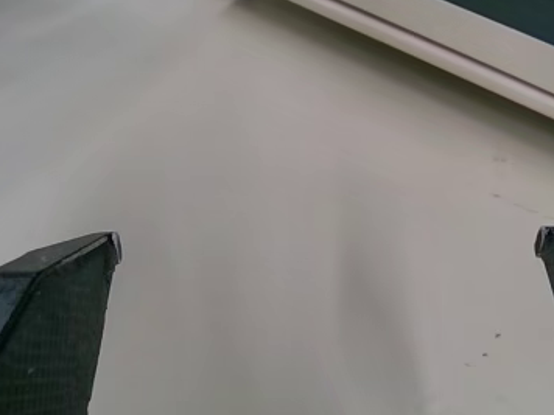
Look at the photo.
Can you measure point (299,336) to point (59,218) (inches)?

3.7 in

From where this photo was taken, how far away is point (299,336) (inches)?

7.2 in

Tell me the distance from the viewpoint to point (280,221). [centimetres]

21.9 cm

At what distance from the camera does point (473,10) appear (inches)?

9.7 in

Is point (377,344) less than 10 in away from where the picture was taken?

Yes

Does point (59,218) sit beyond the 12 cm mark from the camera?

Yes

